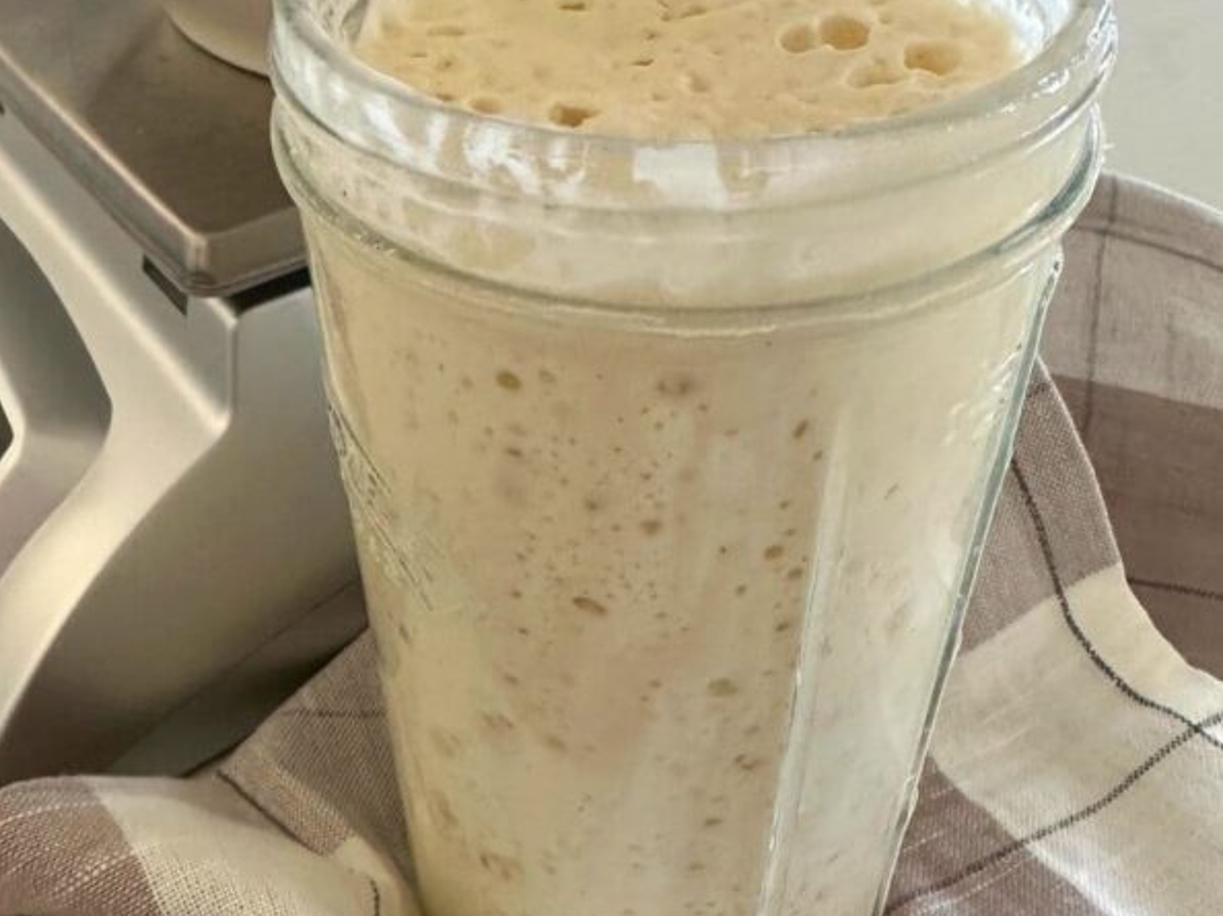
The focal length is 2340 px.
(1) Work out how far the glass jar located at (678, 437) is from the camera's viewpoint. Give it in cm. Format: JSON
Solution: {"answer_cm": 23.8}
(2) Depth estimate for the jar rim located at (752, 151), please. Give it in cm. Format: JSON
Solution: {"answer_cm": 21.9}
